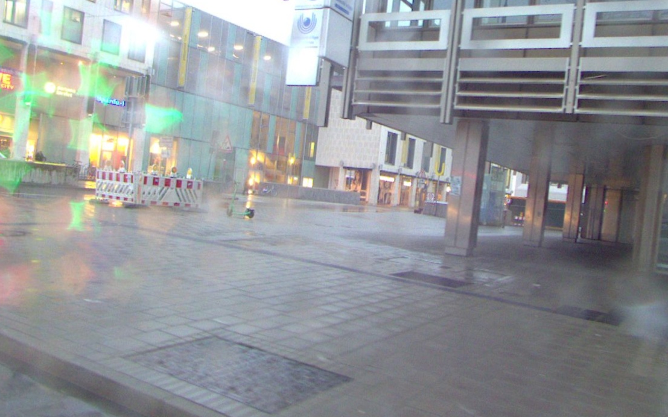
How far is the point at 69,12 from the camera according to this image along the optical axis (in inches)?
438

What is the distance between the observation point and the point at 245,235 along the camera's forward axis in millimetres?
13997

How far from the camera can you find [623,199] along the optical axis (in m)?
32.5

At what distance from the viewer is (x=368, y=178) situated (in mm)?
79166

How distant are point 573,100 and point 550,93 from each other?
0.53m

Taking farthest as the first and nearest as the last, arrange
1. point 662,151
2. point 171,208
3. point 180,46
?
point 180,46 → point 171,208 → point 662,151

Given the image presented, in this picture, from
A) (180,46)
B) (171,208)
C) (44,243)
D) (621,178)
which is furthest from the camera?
(180,46)

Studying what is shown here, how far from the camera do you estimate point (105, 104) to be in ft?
180

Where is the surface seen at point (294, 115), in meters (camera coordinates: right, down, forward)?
(-4.90, -11.32, 75.69)

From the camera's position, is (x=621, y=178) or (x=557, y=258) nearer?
(x=557, y=258)

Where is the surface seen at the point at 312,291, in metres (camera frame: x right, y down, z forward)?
(-0.27, 1.03, 7.79)

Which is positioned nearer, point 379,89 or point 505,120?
point 505,120

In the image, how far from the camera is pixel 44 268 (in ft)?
25.9

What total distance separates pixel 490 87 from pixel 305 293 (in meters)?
7.57

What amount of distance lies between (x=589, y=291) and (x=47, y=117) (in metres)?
50.2

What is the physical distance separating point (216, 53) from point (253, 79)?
18.5 ft

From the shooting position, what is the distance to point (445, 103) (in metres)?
12.4

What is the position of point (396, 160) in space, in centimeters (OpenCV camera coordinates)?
(830, -605, 7790)

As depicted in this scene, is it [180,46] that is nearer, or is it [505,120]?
[505,120]

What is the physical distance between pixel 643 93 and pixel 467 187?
13.6ft

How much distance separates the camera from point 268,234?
14.6 meters

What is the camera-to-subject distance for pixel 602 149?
1620cm

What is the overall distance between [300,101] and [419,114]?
63.7 meters
